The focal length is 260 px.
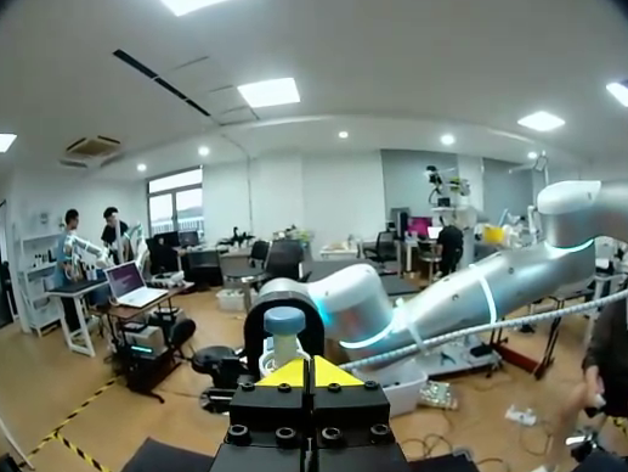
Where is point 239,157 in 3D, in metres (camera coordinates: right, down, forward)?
(-1.471, -1.605, 4.898)

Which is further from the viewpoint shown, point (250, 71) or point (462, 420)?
point (250, 71)

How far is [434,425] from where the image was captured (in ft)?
3.622

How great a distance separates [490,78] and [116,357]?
15.743 ft

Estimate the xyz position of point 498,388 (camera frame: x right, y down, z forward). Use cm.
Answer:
(136.9, 105.7, 127.0)

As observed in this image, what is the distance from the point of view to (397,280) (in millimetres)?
1694

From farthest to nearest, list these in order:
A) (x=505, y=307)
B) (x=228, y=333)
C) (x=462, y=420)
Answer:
(x=228, y=333) > (x=462, y=420) > (x=505, y=307)

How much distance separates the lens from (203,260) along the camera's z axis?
471.5cm

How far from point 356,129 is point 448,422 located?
12.452 ft

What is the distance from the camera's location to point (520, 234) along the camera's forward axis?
337.2 centimetres

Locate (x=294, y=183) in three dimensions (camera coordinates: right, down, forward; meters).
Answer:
(-0.365, -1.013, 4.858)

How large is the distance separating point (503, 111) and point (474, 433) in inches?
143.51

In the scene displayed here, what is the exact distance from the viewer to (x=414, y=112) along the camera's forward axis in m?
3.130

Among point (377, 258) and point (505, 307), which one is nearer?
point (505, 307)

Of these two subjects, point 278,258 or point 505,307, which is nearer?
point 505,307

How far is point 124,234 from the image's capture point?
2481 millimetres

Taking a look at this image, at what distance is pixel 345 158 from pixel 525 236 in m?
3.705

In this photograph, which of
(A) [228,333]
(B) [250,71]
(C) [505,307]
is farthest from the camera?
(A) [228,333]

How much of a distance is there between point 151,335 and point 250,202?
354.2 cm

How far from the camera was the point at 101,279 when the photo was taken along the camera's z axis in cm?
219.7

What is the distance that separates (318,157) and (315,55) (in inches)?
119.65

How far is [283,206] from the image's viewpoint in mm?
4892

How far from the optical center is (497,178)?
186.08 inches
